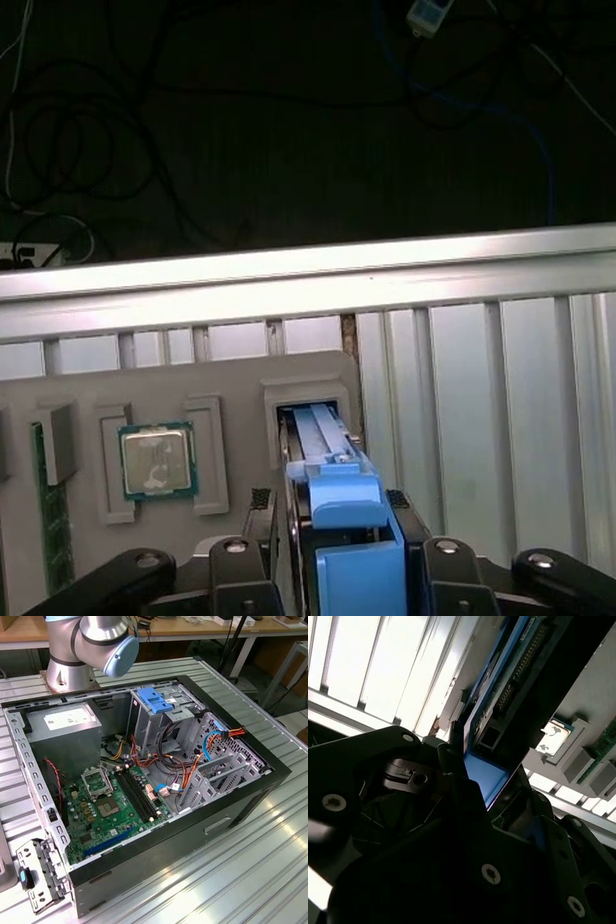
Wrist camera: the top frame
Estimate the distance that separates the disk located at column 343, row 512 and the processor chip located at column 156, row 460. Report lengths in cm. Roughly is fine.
Estimated: 15 centimetres.

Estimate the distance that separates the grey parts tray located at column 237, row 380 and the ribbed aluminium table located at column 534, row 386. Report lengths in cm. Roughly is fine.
Estimated: 16 centimetres.

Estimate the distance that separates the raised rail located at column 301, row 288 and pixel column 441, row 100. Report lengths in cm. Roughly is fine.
Estimated: 100 centimetres.

